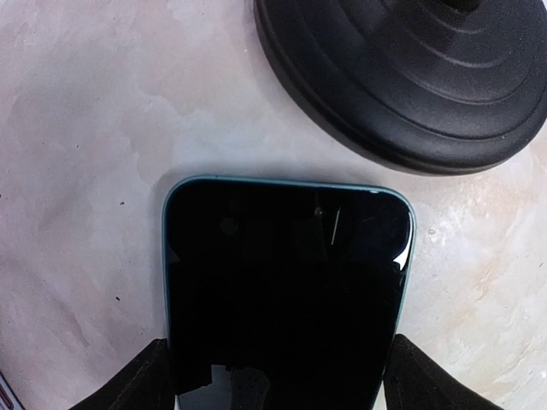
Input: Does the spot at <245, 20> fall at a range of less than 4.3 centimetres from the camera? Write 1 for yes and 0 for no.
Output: 0
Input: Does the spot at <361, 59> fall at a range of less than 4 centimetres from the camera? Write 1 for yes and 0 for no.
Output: 0
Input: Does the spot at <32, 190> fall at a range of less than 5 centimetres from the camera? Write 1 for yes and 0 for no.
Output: 0
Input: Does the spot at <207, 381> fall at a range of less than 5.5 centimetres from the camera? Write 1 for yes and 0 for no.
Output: 0
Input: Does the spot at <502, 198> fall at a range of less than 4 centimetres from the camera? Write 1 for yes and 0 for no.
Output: 0
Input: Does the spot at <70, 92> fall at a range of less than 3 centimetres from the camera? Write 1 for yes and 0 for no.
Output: 0
